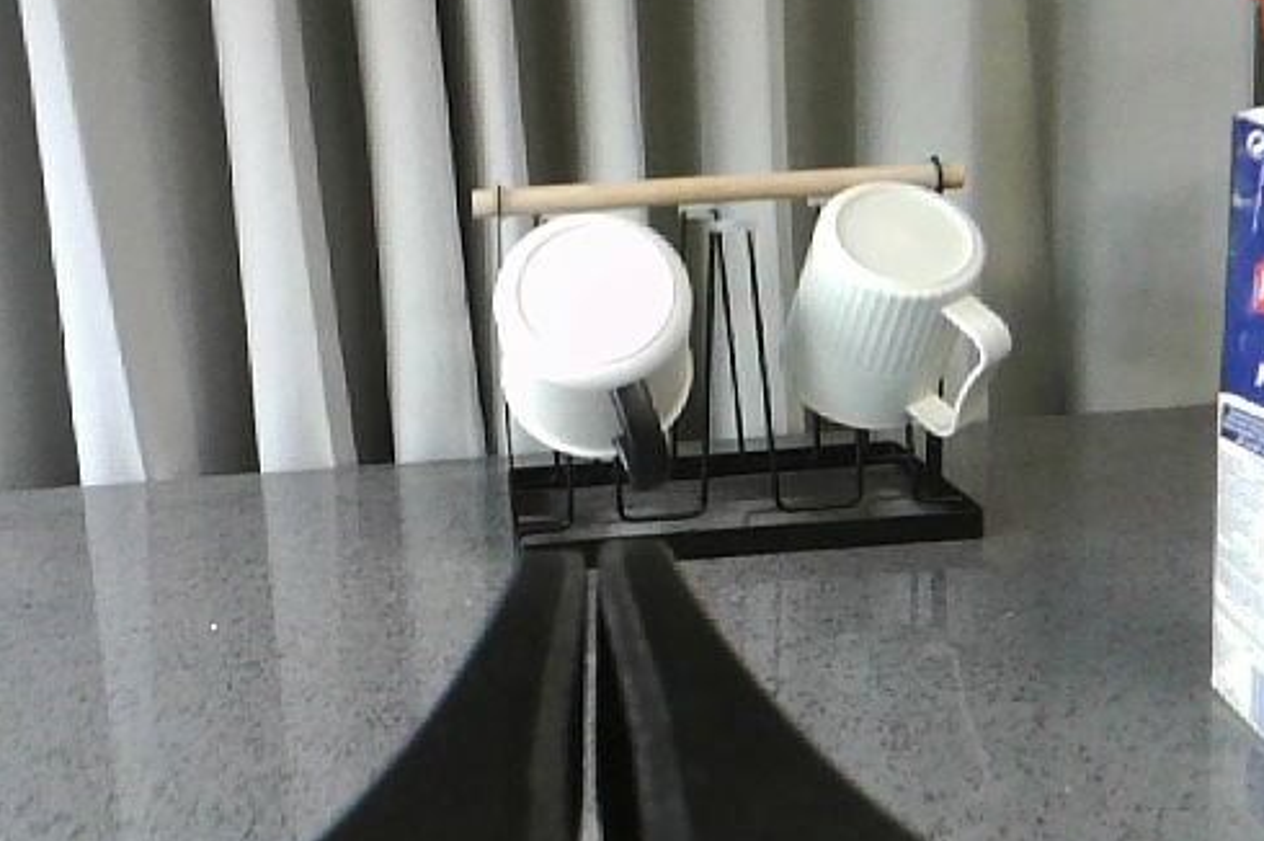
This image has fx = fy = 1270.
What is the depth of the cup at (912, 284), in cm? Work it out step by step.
Physical size ≈ 11.6 cm
Endpoints: (870, 429), (939, 197)
Size in pixels = √((939 − 870)² + (429 − 197)²) = 242 px
Depth = focal length × physical size / size in pixels = 1270 × 11.6 / 242 = 60.9 cm
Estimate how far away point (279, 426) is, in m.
0.786
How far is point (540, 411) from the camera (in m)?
0.576
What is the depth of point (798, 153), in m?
0.820
